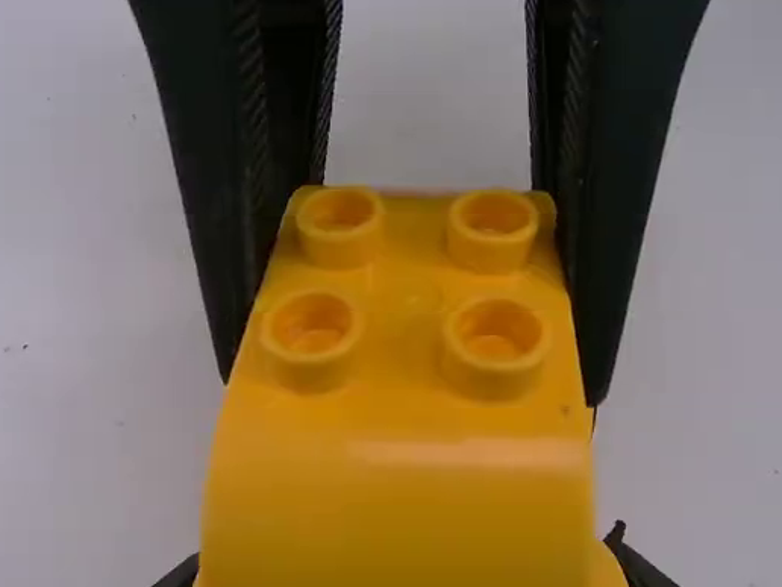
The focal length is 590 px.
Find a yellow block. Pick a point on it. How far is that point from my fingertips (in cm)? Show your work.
Where the fingertips would meet: pixel (408, 580), depth ≈ 9.5 cm
Yellow block: pixel (400, 527), depth ≈ 5.0 cm
Forward = object depth - fingertip depth = 5.0 - 9.5 = -4.5 cm
Right of the fingertips ≈ -0.1 cm
Down from the fingertips ≈ -2.1 cm
Total distance = √(forward² + right² + down²) = √((-4.5)² + (-0.1)² + (-2.1)²) = 5.0 cm
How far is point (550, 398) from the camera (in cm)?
5.3
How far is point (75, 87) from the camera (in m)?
0.195
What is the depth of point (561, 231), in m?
0.063
